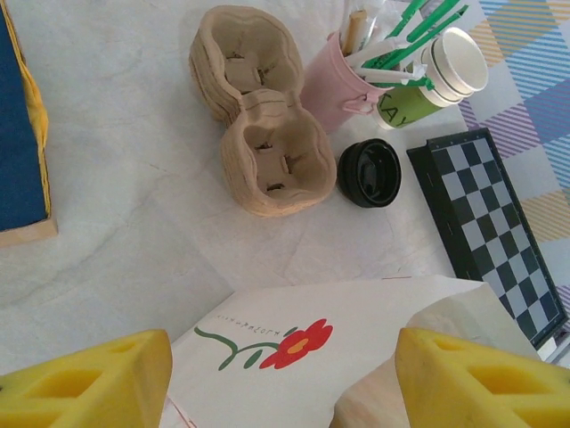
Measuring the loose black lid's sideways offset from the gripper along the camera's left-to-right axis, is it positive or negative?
positive
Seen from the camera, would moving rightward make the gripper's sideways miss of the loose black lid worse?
no
